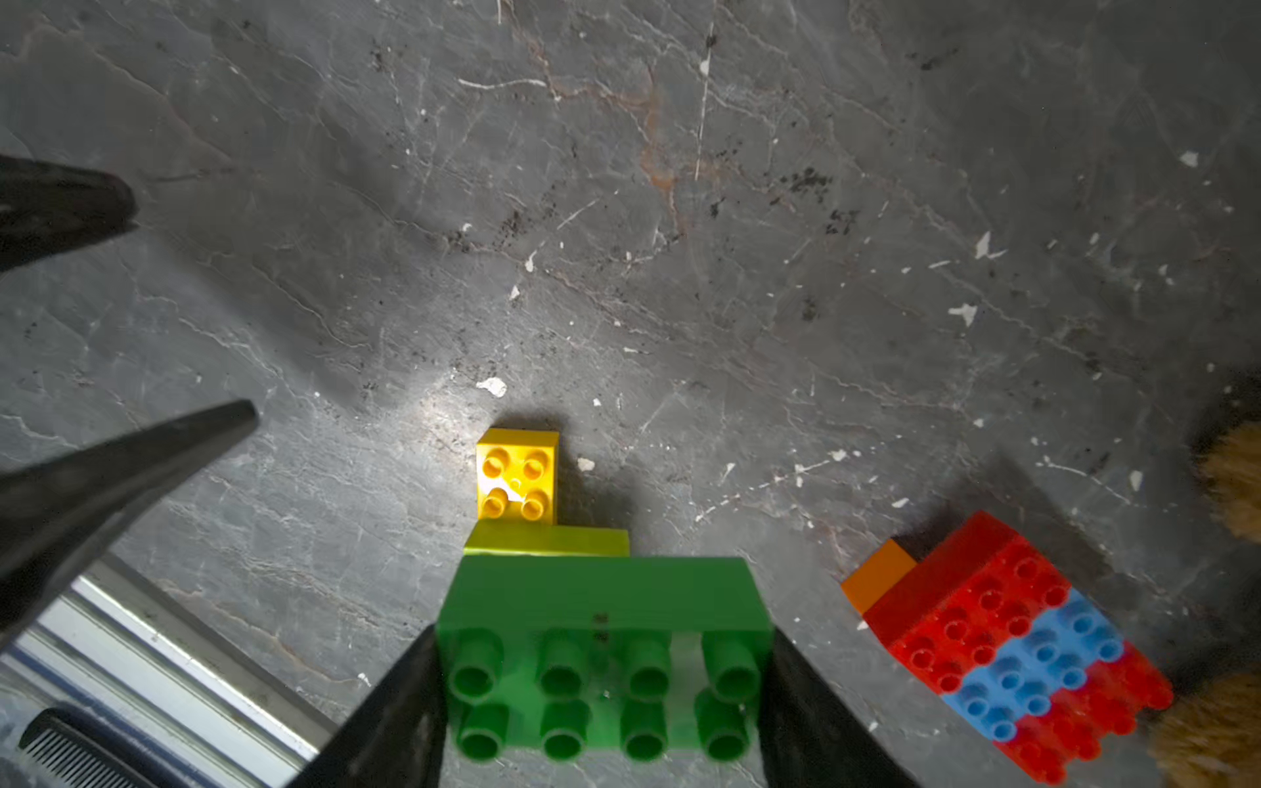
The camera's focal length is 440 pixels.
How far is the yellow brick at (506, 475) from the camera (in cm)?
17.5
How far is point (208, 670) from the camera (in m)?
0.229
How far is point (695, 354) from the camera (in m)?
0.187
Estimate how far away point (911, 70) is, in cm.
16.1
